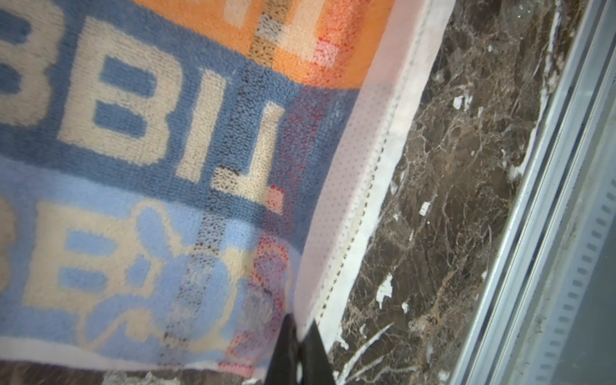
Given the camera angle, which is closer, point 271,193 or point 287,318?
point 287,318

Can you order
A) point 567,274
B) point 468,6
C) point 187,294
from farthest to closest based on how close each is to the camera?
point 567,274 > point 468,6 > point 187,294

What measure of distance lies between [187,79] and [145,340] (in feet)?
0.361

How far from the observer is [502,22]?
0.511 ft

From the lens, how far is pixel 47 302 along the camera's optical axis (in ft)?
0.301

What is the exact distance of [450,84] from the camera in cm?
14.9

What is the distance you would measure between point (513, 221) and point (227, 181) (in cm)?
21.0

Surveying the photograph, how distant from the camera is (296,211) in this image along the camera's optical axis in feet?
0.382

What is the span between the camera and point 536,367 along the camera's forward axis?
0.229 m

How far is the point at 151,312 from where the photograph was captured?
0.347ft

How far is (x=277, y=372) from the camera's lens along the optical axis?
0.216 feet

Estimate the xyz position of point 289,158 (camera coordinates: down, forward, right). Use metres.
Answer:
(-0.015, 0.114, -0.009)

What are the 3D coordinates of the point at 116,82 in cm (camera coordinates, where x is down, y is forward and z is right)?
(-3.9, 8.8, -7.3)

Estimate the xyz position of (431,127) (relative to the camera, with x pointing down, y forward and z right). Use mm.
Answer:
(-37, 149, 74)

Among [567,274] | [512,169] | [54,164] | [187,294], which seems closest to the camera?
[54,164]

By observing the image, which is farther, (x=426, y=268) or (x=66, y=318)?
(x=426, y=268)

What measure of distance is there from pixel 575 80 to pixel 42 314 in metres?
0.344

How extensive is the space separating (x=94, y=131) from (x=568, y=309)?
369mm

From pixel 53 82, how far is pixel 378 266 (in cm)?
17.2

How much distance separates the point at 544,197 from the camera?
197 mm

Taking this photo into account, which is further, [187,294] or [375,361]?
[375,361]

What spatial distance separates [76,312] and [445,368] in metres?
0.235

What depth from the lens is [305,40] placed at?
0.107 meters
